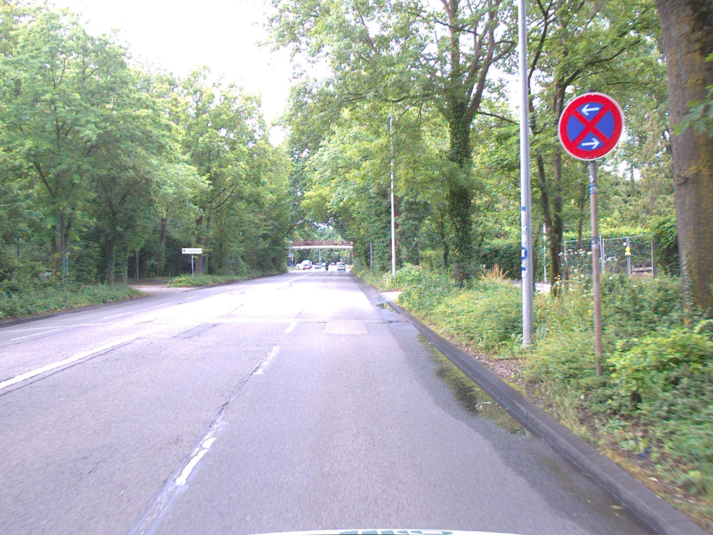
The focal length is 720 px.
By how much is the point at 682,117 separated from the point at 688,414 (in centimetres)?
300

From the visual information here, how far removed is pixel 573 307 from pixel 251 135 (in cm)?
5193

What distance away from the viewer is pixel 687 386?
5.46m

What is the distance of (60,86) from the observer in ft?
87.7

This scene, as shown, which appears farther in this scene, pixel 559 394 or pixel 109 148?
pixel 109 148

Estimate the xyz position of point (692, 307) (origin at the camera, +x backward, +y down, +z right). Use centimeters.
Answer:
(-724, 38, 338)

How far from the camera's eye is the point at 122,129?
29.4 m

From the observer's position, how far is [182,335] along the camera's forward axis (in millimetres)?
14772

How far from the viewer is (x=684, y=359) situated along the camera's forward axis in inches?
230

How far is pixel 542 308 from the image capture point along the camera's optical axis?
436 inches

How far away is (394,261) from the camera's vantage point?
140 ft

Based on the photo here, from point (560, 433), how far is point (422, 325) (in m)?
10.5

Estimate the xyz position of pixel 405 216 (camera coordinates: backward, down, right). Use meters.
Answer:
(-38.05, -2.54, 2.59)

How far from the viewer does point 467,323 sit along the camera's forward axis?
41.4ft

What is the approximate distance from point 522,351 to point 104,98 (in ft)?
80.5

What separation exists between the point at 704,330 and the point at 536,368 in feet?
8.20

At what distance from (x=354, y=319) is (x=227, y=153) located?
126 ft

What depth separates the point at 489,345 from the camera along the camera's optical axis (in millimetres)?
11161

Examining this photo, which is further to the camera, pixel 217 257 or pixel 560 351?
pixel 217 257

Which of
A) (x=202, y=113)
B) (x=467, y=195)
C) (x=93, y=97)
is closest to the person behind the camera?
(x=467, y=195)

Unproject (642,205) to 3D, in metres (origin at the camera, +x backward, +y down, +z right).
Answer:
(-37.87, -3.09, 15.06)

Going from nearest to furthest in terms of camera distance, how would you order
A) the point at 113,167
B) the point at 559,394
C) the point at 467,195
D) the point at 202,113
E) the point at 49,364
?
the point at 559,394
the point at 49,364
the point at 467,195
the point at 113,167
the point at 202,113

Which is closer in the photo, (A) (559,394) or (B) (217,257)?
(A) (559,394)
